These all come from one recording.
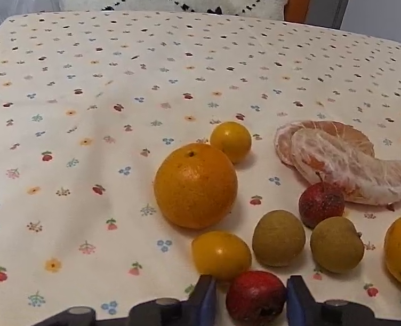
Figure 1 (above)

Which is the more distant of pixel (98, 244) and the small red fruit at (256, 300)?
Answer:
pixel (98, 244)
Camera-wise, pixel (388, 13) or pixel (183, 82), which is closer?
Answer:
pixel (183, 82)
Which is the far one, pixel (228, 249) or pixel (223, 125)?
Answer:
pixel (223, 125)
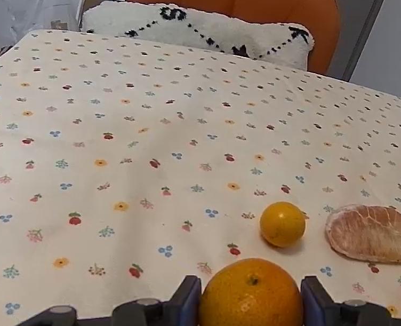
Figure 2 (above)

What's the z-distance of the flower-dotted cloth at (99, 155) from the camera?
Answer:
approximately 25.0 cm
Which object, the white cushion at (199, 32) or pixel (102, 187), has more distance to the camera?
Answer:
the white cushion at (199, 32)
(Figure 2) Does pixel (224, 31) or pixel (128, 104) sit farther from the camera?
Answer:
pixel (224, 31)
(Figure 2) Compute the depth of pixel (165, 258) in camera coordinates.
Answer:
approximately 19.2 cm
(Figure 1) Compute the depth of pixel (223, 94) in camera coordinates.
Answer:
approximately 31.6 cm
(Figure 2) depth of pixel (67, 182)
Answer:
approximately 22.1 cm
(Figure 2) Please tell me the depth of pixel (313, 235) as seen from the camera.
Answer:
approximately 22.9 cm
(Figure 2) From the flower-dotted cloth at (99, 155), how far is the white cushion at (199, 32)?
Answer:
approximately 53.0 cm
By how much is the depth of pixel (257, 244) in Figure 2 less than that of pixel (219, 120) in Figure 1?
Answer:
6.8 cm
